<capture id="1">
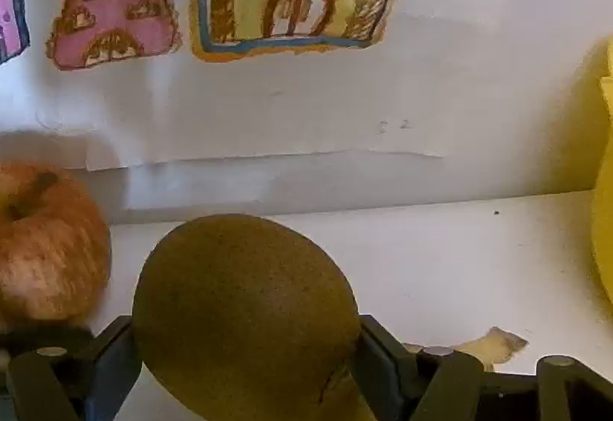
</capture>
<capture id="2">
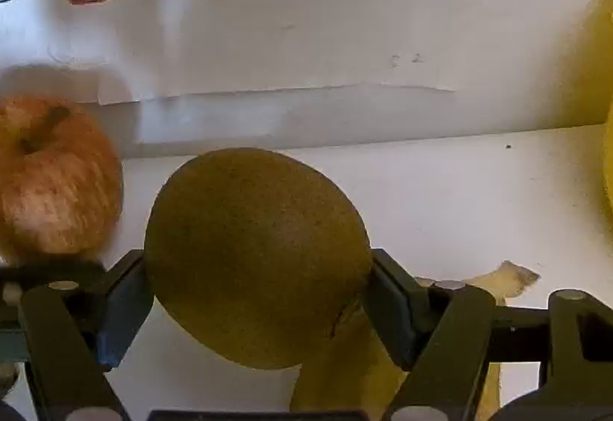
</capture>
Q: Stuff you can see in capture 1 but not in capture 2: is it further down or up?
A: up
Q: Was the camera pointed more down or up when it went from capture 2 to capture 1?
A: up
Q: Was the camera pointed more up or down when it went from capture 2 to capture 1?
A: up
